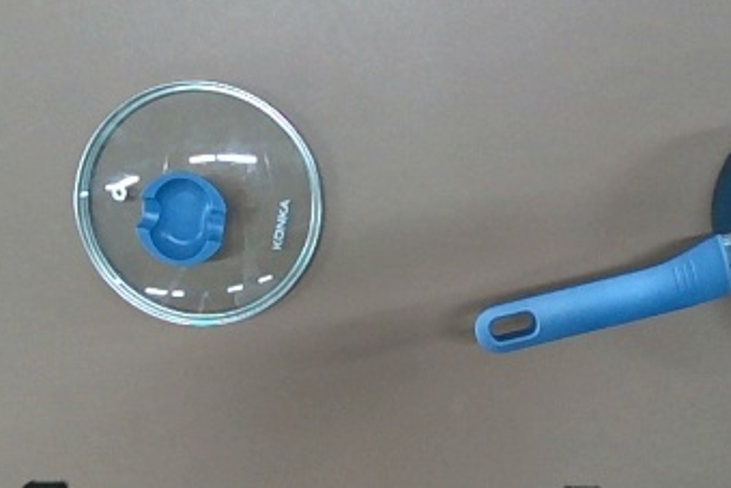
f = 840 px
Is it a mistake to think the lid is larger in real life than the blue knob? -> No.
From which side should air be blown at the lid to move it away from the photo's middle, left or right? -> Right.
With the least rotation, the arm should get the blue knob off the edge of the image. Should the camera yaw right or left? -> Right.
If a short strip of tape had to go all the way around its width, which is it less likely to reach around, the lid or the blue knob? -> The lid.
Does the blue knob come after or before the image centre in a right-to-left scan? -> After.
